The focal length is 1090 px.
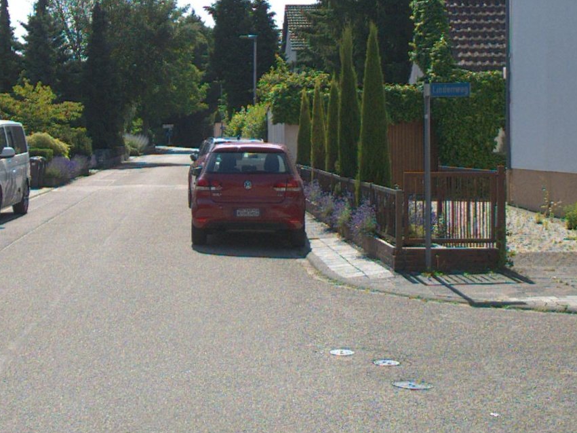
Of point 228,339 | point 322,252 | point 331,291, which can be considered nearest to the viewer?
point 228,339

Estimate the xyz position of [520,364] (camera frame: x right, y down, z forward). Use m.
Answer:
(1.63, 0.99, 7.97)

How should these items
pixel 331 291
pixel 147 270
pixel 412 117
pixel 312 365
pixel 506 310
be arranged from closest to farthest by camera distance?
pixel 312 365
pixel 506 310
pixel 331 291
pixel 147 270
pixel 412 117

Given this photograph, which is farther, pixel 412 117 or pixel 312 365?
pixel 412 117

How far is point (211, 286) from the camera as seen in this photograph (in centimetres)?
1185

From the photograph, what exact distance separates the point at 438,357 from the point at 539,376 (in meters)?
0.86

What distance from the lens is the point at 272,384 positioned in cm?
726

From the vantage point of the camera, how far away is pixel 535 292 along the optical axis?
11.6 metres

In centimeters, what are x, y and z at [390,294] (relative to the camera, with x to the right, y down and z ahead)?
(106, 77, 1162)

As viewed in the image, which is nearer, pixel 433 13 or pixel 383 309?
pixel 383 309

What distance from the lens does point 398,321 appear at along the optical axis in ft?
32.3

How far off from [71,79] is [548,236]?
150ft

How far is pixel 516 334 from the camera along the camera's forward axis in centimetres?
916

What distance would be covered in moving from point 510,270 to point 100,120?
50092 mm

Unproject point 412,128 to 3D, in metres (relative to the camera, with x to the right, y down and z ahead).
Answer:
(3.21, -2.18, 28.73)

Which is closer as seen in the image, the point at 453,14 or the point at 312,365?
the point at 312,365

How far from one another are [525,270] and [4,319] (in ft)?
20.9

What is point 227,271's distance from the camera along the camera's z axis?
13.2 m

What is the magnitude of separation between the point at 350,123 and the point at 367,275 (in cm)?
548

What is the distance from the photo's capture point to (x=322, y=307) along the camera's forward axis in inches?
419

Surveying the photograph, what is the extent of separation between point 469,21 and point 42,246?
16.5 m

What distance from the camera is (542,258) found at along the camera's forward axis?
14.4 meters

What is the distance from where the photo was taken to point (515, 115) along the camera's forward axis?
897 inches
